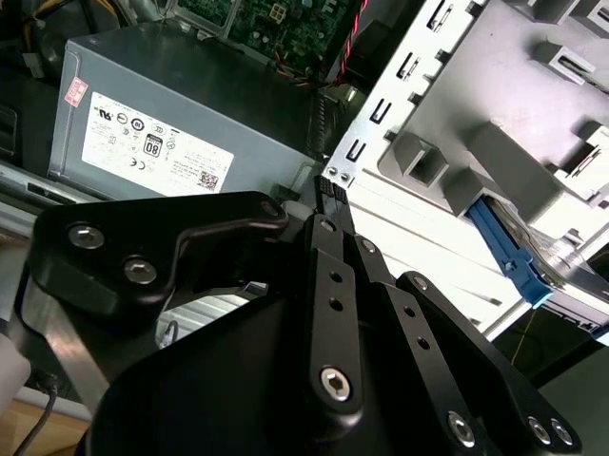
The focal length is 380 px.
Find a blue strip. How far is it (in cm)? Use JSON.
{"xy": [515, 260], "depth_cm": 27.2}
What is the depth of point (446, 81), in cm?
32.3
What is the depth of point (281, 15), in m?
0.28
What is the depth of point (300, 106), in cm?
27.0
